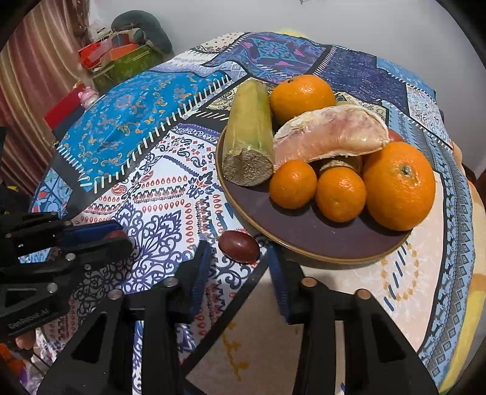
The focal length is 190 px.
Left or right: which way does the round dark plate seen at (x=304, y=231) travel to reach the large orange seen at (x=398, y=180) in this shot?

right

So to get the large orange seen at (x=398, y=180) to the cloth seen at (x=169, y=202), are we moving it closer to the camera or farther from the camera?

farther

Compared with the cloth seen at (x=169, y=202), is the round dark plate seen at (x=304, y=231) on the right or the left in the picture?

right

